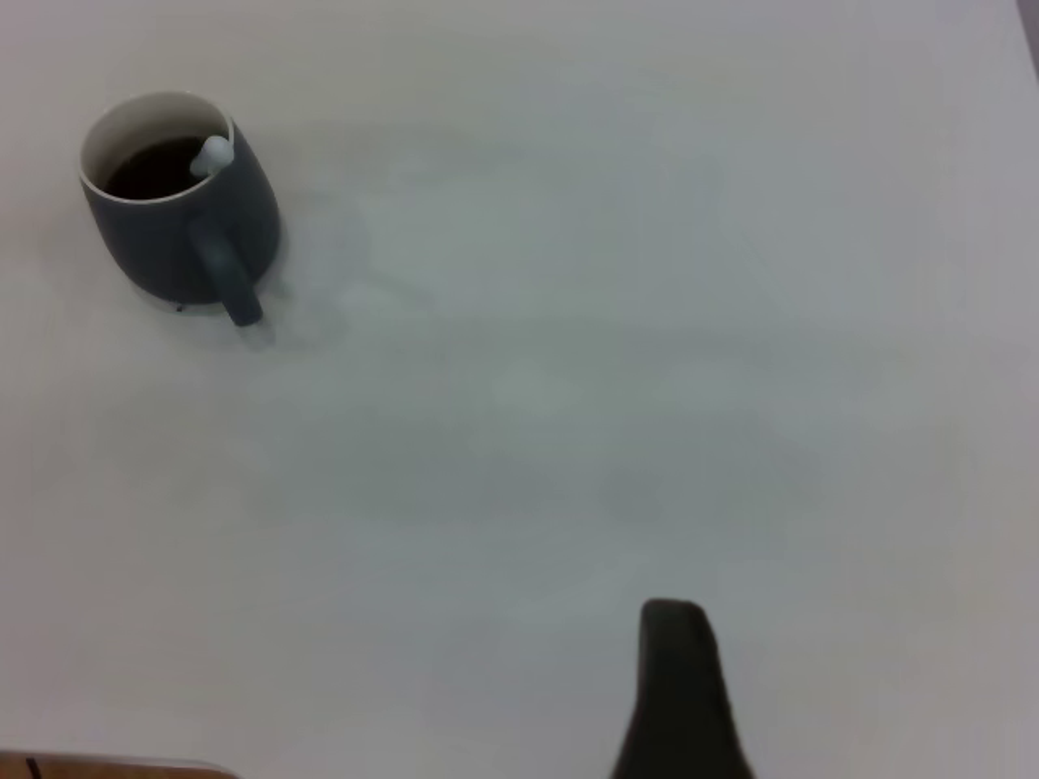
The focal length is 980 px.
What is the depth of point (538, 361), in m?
0.542
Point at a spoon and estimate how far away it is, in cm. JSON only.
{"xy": [213, 156], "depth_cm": 50.5}
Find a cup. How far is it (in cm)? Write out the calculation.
Pixel: (169, 213)
Opposite edges: (130, 99), (243, 324)
Size in pixels = √((243 − 130)² + (324 − 99)²) = 252 px
Physical size ≈ 13.5 cm
Distance from the camera = focal length × physical size ÷ size in pixels = 980 × 13.5 ÷ 252 = 52.5 cm
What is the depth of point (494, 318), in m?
0.555
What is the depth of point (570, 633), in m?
0.467
